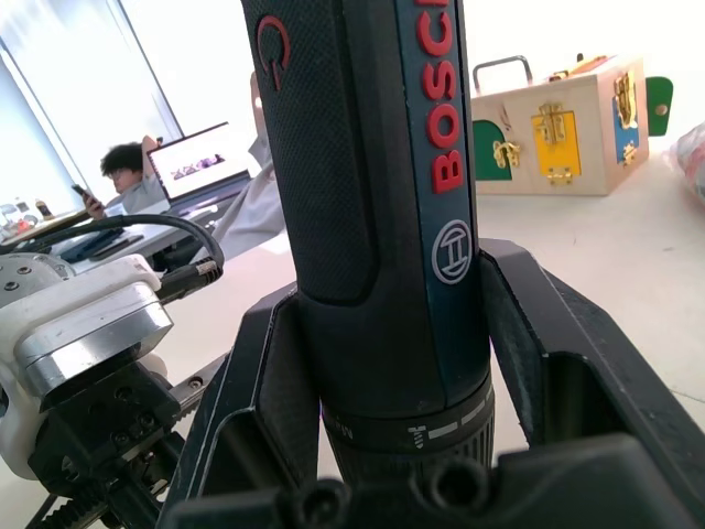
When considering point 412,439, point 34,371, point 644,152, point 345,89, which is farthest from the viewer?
point 644,152

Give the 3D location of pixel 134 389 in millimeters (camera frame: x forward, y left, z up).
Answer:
(147, 76, -45)

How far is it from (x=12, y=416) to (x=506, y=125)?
51.7 cm

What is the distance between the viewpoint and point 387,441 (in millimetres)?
82

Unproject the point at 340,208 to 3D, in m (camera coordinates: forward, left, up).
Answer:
(0.067, 0.002, 0.008)

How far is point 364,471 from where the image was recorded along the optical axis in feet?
0.288

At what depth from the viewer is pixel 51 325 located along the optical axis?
0.120m

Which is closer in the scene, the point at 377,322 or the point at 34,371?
the point at 377,322

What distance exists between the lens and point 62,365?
4.65 inches

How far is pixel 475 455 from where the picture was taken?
0.089 m

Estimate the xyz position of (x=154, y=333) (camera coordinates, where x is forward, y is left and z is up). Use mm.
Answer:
(130, 60, -22)

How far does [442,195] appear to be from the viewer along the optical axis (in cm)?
6.9

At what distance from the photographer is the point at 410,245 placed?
0.222 ft

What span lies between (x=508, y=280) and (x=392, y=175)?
2.6 cm

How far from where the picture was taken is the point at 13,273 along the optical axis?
6.08 inches

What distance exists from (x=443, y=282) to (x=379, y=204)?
1.8 centimetres

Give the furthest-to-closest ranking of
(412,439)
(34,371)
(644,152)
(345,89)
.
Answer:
(644,152)
(34,371)
(412,439)
(345,89)

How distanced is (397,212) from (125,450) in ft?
0.421

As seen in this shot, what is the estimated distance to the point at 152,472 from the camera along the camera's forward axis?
14.5 cm

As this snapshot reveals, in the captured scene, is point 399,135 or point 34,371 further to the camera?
point 34,371

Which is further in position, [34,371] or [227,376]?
[34,371]

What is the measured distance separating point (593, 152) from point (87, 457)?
51.1 centimetres

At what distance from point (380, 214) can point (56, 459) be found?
147mm
